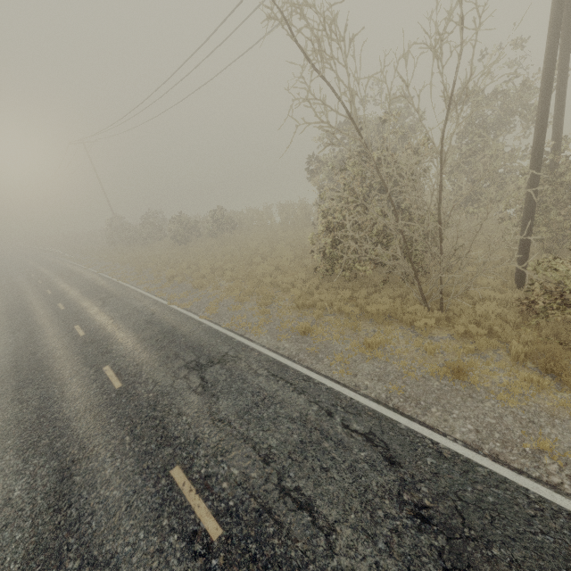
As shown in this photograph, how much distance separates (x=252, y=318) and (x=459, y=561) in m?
8.73

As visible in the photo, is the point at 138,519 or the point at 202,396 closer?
the point at 138,519

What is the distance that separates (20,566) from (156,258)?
21375mm

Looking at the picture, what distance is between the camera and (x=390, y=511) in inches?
171

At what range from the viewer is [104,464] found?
6.28m

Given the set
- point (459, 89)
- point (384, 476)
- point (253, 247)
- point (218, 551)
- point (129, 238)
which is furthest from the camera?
point (129, 238)

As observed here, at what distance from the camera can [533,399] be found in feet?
18.7

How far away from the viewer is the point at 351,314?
9.47 meters

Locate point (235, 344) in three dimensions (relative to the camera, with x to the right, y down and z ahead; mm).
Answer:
(-1686, 1984, 9547)

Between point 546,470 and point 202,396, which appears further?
point 202,396

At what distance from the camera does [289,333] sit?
9766 mm

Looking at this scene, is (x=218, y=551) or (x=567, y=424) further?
(x=567, y=424)

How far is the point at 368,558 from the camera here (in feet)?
12.8

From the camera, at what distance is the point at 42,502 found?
5824 mm

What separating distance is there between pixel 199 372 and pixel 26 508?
4.29 metres

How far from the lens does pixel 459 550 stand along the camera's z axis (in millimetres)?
3797

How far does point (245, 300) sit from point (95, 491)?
8141mm

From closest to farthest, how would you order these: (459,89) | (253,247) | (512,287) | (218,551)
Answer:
(218,551)
(512,287)
(459,89)
(253,247)

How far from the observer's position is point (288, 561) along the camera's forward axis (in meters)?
4.05

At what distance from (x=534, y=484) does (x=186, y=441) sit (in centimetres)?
631

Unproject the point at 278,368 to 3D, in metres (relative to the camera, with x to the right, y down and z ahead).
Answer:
(-0.19, 2.33, 7.96)

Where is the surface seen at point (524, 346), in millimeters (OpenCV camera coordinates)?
(5868, 1503, 7020)

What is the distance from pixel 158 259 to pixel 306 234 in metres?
11.8
